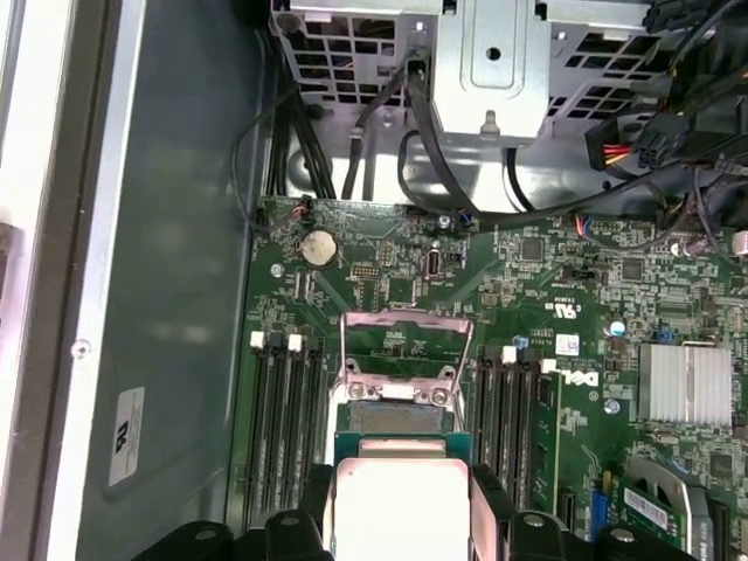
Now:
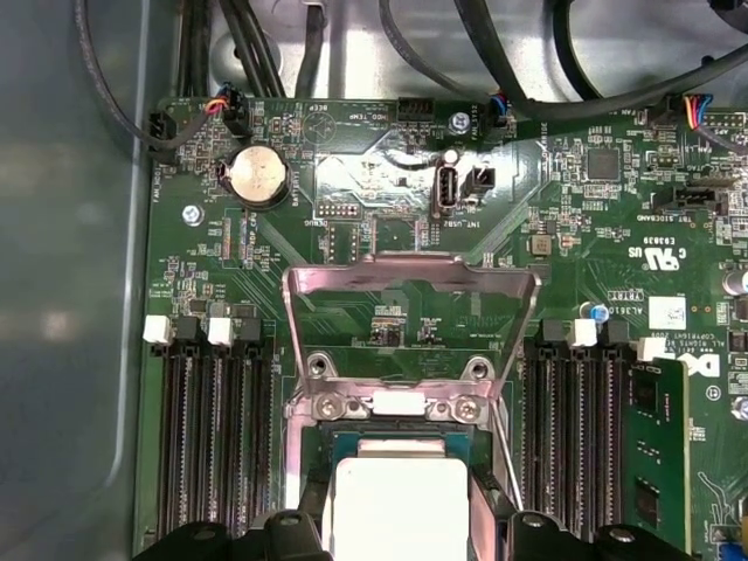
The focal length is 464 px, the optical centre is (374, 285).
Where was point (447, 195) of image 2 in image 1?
[432, 268]
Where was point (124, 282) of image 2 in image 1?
[235, 310]
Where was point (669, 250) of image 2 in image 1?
[570, 306]
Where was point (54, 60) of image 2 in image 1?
[222, 193]
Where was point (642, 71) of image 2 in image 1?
[564, 189]
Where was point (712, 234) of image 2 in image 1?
[597, 297]
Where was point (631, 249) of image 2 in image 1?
[547, 304]
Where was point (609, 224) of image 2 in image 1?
[534, 288]
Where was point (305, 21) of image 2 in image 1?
[350, 146]
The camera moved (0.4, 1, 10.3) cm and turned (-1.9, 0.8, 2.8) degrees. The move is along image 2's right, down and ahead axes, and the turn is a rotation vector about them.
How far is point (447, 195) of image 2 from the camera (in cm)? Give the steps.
Match in image 1: (432, 268)
Lens distortion: small
With the camera's turn undone = (432, 268) rotated by (1.9, -0.8, -2.8) degrees = (424, 250)
Parallax in y = 250 − 195 = 55 px
Pixels from centre = 250 − 285 = -35 px
Depth = (focal length × move down − pixels from centre × move ahead) / parallax = (464 × 1 − (-35) × 10.3) / 55 = (464 − (-360.5)) / 55 = 824.5 / 55 = 15.0 cm
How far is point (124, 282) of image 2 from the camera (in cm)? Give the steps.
Match in image 1: (235, 310)
Lens distortion: small
With the camera's turn undone = (235, 310) rotated by (1.9, -0.8, -2.8) degrees = (229, 302)
Parallax in x = 229 − 124 = 105 px
Pixels from centre = 229 − 374 = -145 px
Depth = (focal length × move right − pixels from centre × move ahead) / parallax = (464 × 0.4 − (-145) × 10.3) / 105 = (185.6 − (-1493.5)) / 105 = 1679.1 / 105 = 16.0 cm
